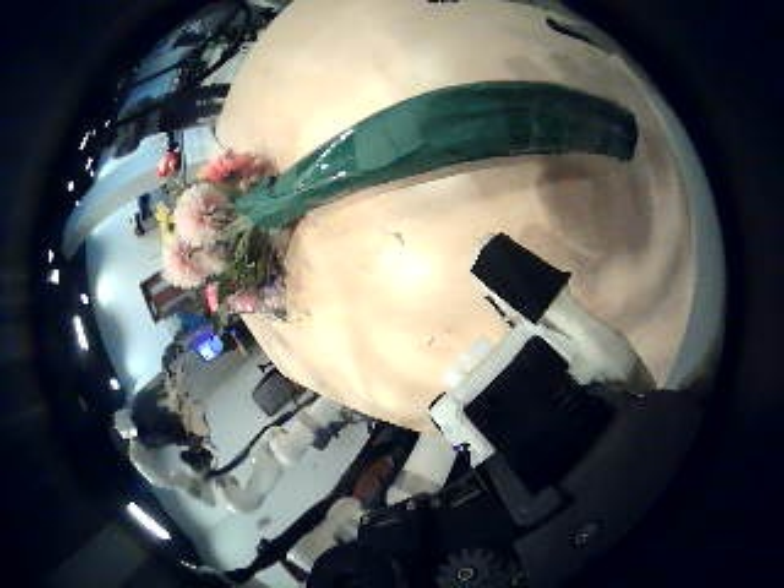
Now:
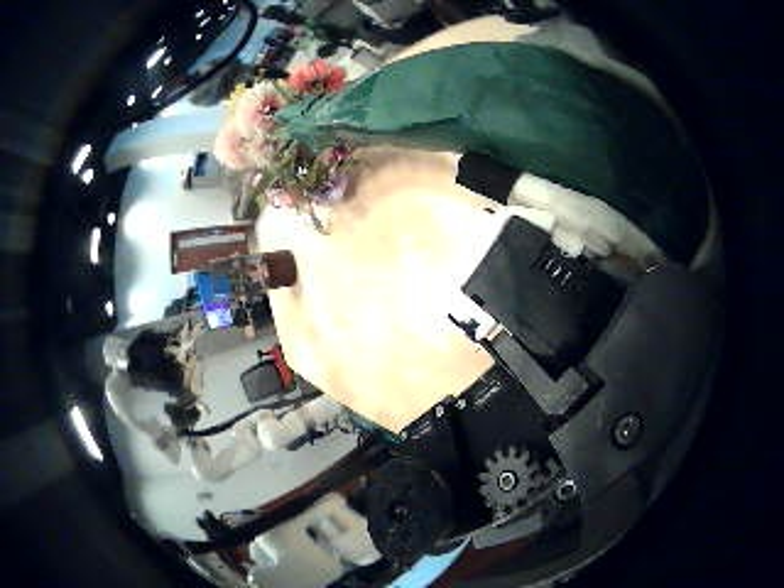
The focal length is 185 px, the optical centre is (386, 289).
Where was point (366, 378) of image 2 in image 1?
[342, 379]
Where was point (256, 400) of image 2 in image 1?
[274, 412]
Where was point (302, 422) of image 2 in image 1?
[309, 429]
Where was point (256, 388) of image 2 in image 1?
[270, 400]
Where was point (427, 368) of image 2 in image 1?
[387, 365]
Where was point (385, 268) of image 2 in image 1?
[306, 266]
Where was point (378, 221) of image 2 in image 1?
hidden
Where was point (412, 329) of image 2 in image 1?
[356, 328]
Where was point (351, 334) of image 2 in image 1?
[310, 340]
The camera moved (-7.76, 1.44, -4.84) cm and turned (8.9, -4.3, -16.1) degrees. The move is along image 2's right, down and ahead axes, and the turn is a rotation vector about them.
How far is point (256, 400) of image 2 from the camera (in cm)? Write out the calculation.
In image 1: (274, 412)
Lens distortion: too large to triangulate
Estimated depth: about 170.2 cm
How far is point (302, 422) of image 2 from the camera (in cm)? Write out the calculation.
In image 1: (309, 429)
Lens distortion: too large to triangulate
Estimated depth: about 51.0 cm
